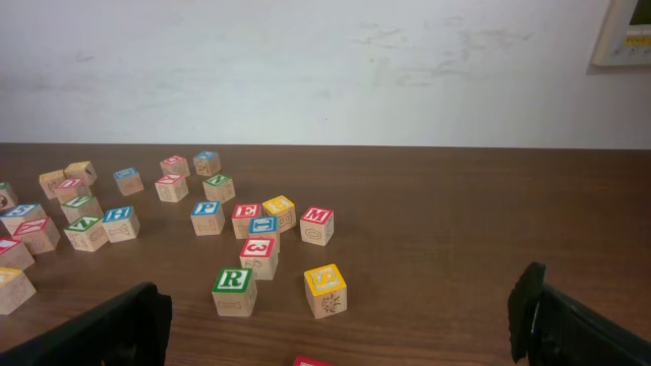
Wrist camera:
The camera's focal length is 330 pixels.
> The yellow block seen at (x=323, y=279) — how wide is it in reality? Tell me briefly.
Just about 0.029 m.
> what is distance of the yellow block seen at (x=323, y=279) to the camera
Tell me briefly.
Depth: 0.293 m.
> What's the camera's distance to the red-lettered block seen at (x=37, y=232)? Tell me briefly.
The depth is 0.381 m.
